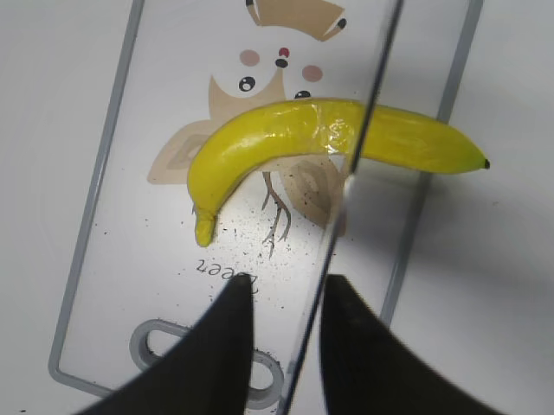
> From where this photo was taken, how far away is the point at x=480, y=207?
I'd say 0.278 m.
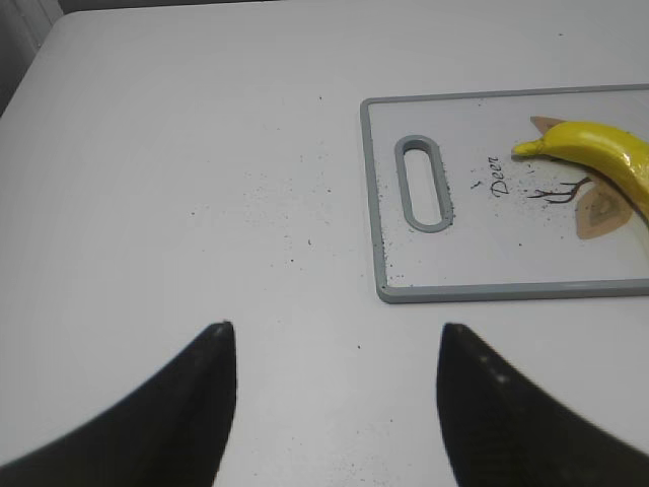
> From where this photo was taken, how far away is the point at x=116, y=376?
I'd say 0.346 m.
